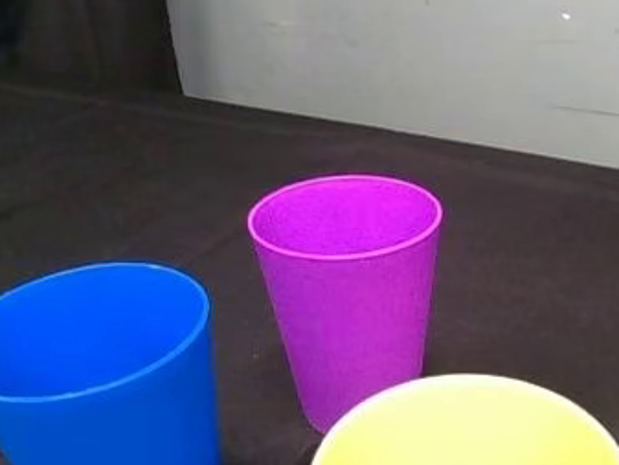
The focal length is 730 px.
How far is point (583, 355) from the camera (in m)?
0.31
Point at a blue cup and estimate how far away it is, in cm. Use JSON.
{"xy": [85, 370], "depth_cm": 21.9}
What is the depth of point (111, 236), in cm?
41.2
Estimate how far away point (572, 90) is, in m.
0.73
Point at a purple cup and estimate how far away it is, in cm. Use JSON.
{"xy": [346, 267], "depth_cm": 21.2}
